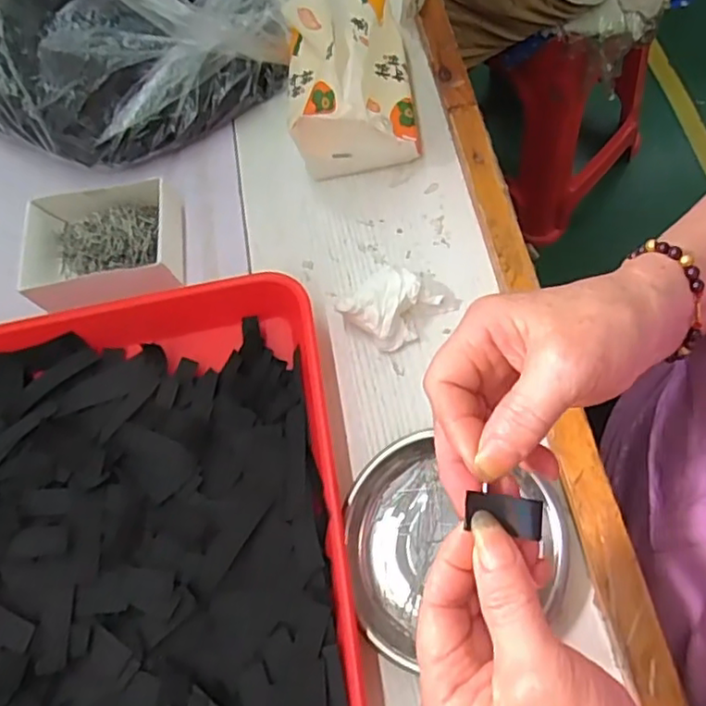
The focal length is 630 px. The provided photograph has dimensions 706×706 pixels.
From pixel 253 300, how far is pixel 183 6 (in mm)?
233

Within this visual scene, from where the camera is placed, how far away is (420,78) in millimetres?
520

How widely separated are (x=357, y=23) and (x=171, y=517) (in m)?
0.355

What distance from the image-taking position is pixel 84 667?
1.217ft

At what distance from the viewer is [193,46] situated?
490mm

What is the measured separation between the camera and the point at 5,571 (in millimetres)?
389

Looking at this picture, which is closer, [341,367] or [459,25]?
[341,367]

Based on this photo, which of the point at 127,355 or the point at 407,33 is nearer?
the point at 127,355

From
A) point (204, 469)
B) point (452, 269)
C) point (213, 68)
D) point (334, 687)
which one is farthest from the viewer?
point (213, 68)

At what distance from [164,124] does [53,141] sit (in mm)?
82

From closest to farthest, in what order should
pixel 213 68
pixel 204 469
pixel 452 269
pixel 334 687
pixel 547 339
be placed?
pixel 547 339 → pixel 334 687 → pixel 204 469 → pixel 452 269 → pixel 213 68

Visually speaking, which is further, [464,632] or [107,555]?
[107,555]

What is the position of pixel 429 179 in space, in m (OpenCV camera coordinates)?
(0.063, -0.140, 0.478)

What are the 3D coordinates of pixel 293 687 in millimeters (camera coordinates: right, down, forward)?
(-27, 172, 358)

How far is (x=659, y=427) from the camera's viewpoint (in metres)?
0.386

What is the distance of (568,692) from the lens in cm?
21.9

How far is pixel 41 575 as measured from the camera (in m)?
0.386

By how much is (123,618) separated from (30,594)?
0.052 meters

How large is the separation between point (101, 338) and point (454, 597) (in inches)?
12.34

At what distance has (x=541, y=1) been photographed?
2.337 feet

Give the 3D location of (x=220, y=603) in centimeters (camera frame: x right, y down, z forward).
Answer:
(-7.0, 13.7, 38.2)

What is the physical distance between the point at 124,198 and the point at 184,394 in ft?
0.537

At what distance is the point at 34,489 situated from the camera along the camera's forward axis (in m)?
0.412
